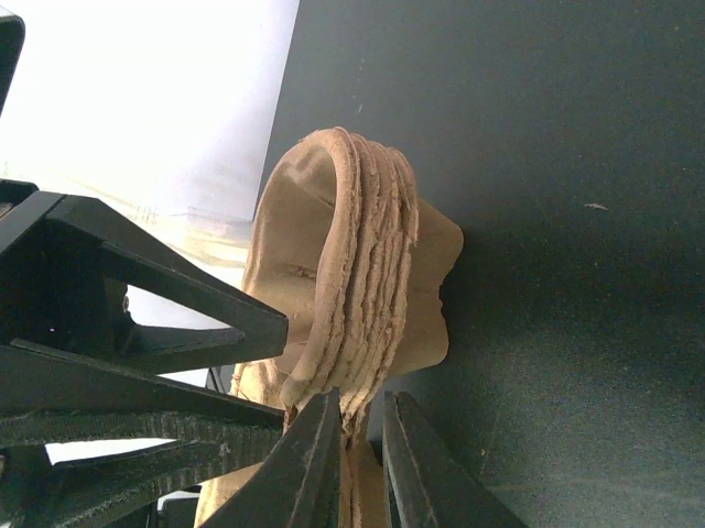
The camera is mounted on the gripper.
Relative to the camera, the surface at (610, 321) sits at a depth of 0.119 m.
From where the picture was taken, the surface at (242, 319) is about 0.141 m away.
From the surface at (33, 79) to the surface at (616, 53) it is 0.558 m.
